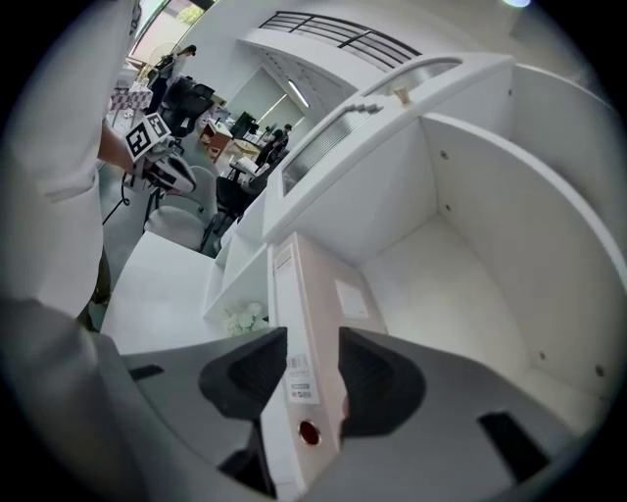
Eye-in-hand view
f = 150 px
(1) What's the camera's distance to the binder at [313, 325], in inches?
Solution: About 5.5in.
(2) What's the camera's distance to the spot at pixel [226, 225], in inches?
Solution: About 68.1in.
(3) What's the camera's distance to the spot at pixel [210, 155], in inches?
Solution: About 95.1in.
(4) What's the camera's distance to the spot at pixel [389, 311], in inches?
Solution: About 11.4in.
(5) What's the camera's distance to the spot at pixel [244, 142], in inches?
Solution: About 135.2in.
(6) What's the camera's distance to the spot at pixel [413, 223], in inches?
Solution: About 11.4in.
